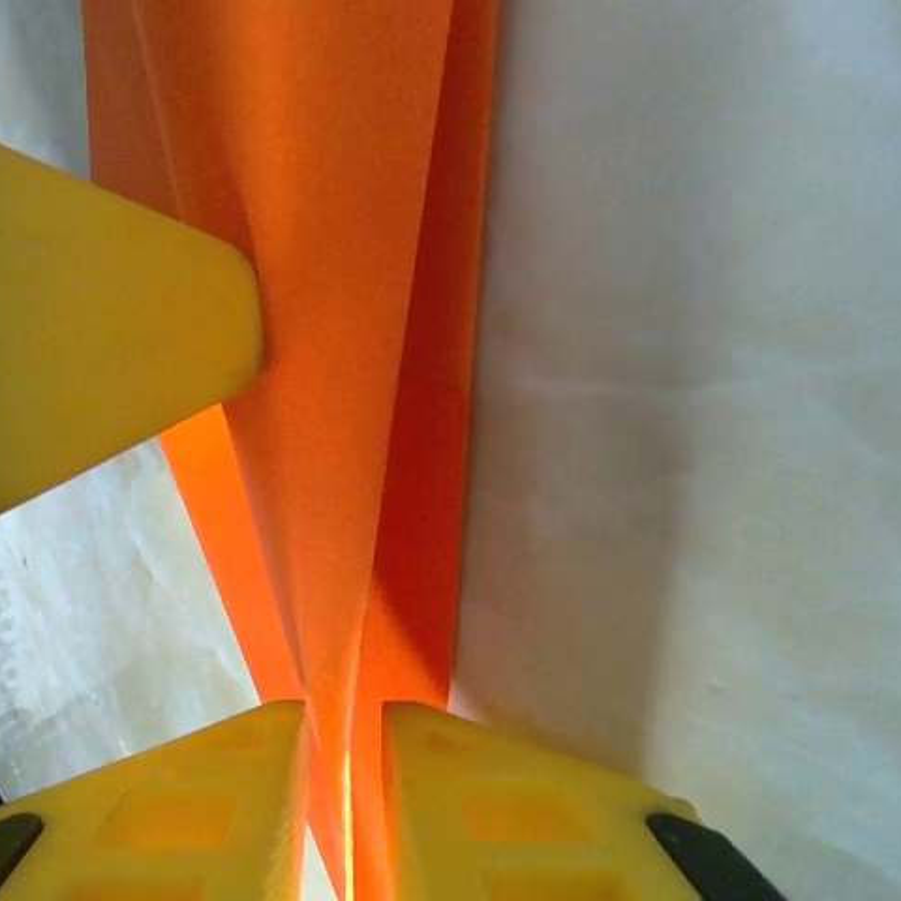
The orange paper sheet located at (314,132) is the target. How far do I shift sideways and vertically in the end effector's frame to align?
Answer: You'd move 4 millimetres left and 69 millimetres up.
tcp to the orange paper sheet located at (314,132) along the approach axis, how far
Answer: I'd say 20 millimetres.
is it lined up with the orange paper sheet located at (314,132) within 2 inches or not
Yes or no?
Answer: No
